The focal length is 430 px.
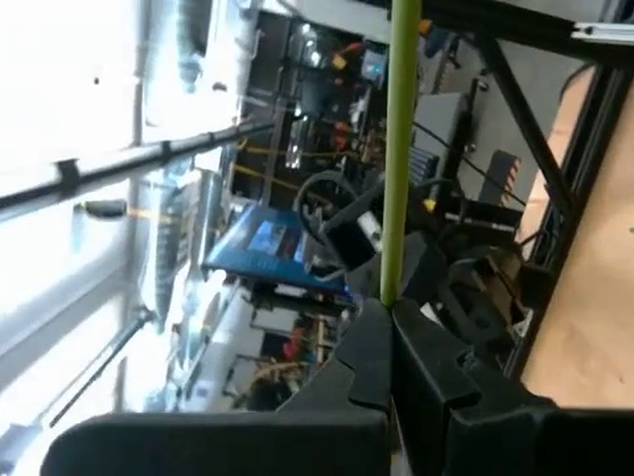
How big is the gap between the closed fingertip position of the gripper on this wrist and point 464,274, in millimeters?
164

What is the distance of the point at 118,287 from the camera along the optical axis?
4.426 meters

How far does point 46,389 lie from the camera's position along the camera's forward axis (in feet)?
12.014

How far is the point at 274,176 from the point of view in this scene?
181.29 inches

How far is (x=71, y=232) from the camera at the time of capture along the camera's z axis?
3631 millimetres

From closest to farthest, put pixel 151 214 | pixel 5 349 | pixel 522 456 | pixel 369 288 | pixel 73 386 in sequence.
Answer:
pixel 522 456 → pixel 369 288 → pixel 5 349 → pixel 73 386 → pixel 151 214

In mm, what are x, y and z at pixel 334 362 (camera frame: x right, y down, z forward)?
(3, 20, 68)

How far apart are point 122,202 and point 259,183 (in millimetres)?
1375

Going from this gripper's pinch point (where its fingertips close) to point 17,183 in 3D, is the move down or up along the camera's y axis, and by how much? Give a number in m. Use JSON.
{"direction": "up", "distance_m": 0.232}

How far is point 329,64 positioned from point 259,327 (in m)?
3.209

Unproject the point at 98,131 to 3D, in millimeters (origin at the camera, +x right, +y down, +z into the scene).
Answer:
(-1702, -834, 3529)

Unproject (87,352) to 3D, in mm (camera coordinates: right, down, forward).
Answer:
(-2088, 1052, 4115)

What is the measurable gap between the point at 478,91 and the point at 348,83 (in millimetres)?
1146

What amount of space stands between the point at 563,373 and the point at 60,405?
156.88 inches

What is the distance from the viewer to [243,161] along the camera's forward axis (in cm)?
468.2

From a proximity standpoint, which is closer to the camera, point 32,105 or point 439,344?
point 439,344

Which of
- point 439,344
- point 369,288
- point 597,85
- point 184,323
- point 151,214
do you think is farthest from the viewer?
point 184,323

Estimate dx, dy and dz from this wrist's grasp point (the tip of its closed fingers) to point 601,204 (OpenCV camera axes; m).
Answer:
(0.386, -0.068, 0.463)

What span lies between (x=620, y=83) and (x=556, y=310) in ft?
1.119

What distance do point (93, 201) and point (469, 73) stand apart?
331.0 cm

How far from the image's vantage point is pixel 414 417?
2.91 inches

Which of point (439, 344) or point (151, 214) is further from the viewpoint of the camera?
point (151, 214)

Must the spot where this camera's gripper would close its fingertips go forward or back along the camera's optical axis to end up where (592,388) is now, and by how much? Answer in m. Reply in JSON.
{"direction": "forward", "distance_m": 0.411}

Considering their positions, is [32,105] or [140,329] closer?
[32,105]

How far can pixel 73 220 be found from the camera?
3620 millimetres

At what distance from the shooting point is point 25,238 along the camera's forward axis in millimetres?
3162

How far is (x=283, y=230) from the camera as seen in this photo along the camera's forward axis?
1.657 metres
